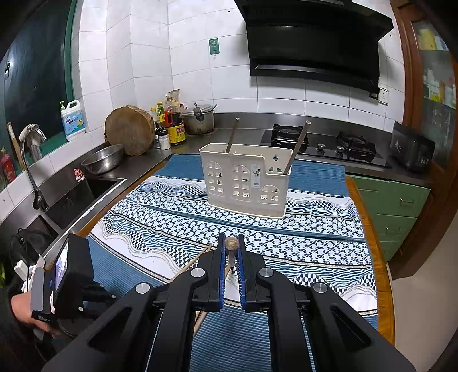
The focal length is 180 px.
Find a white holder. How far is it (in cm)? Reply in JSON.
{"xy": [246, 183], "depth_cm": 36.1}
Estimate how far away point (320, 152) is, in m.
0.771
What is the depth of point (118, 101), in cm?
88.9
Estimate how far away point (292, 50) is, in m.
0.757
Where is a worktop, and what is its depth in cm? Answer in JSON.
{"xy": [369, 229], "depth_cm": 31.9}
